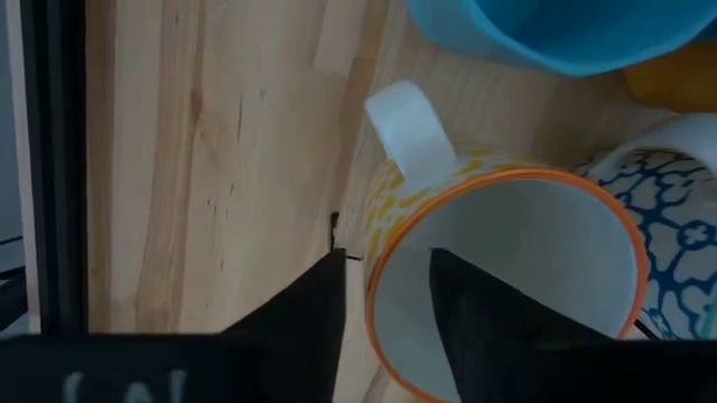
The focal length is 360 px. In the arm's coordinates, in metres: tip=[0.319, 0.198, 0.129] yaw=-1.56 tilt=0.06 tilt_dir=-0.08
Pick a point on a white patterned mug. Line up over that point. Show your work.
White patterned mug: pixel (655, 172)
Spot straight below the gripper: (394, 267)
Error right in the image: about 0.111 m
Error up in the image: about 0.019 m
Image right, in the arm's axes = (cos(yaw), sin(yaw)) = (cos(-1.56), sin(-1.56)) = (0.011, -1.000)
Image up, in the arm's axes = (-sin(yaw), cos(yaw)) = (1.000, 0.011)
Move = error right * image right + error up * image up = 0.111 * (0.011, -1.000) + 0.019 * (1.000, 0.011) = (0.020, -0.111) m
Target = tip + move = (0.319, 0.198) + (0.020, -0.111) = (0.339, 0.087) m
Length of the move = sqrt(0.020^2 + (-0.111)^2) = 0.113 m
Lined up already (within 0.02 m)? 0.113 >= 0.02, so no
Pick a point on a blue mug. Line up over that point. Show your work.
Blue mug: pixel (578, 38)
Spot straight below the gripper: (394, 267)
Error right in the image: about 0.067 m
Error up in the image: about 0.068 m
Image right, in the arm's axes = (cos(yaw), sin(yaw)) = (cos(-1.56), sin(-1.56)) = (0.011, -1.000)
Image up, in the arm's axes = (-sin(yaw), cos(yaw)) = (1.000, 0.011)
Move = error right * image right + error up * image up = 0.067 * (0.011, -1.000) + 0.068 * (1.000, 0.011) = (0.069, -0.066) m
Target = tip + move = (0.319, 0.198) + (0.069, -0.066) = (0.388, 0.132) m
Length of the move = sqrt(0.069^2 + (-0.066)^2) = 0.095 m
Lined up already (within 0.02 m)? 0.095 >= 0.02, so no
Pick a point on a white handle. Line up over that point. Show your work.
White handle: pixel (686, 134)
Spot straight below the gripper: (394, 267)
Error right in the image: about 0.102 m
Error up in the image: about 0.036 m
Image right, in the arm's axes = (cos(yaw), sin(yaw)) = (cos(-1.56), sin(-1.56)) = (0.011, -1.000)
Image up, in the arm's axes = (-sin(yaw), cos(yaw)) = (1.000, 0.011)
Move = error right * image right + error up * image up = 0.102 * (0.011, -1.000) + 0.036 * (1.000, 0.011) = (0.037, -0.102) m
Target = tip + move = (0.319, 0.198) + (0.037, -0.102) = (0.356, 0.096) m
Length of the move = sqrt(0.037^2 + (-0.102)^2) = 0.109 m
Lined up already (within 0.02 m)? 0.109 >= 0.02, so no
